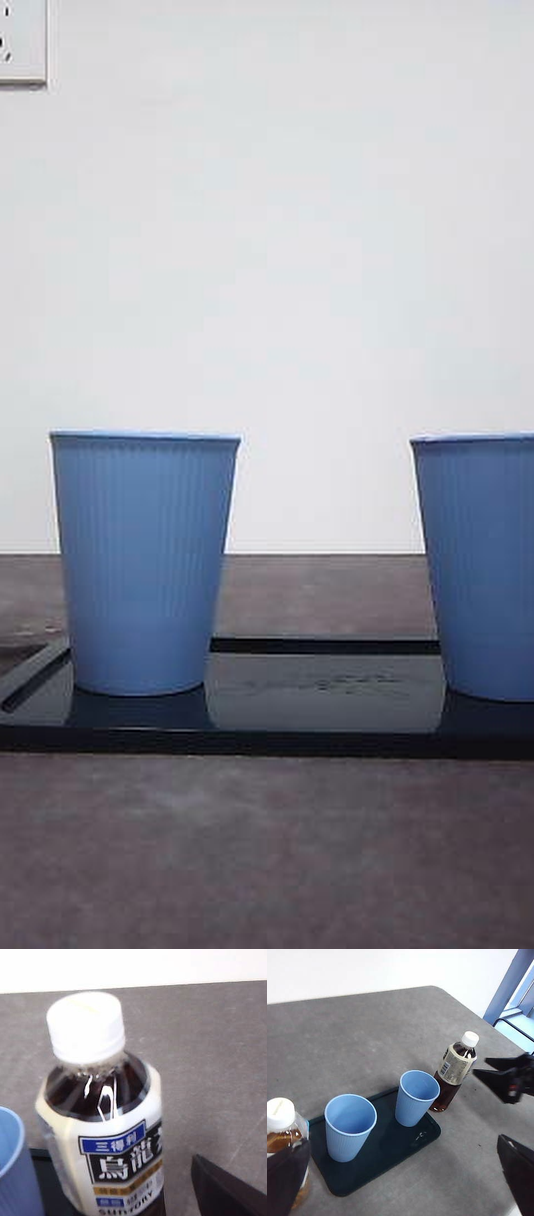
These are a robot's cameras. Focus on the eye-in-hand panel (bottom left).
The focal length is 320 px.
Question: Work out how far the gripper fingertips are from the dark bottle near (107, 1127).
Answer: about 18 mm

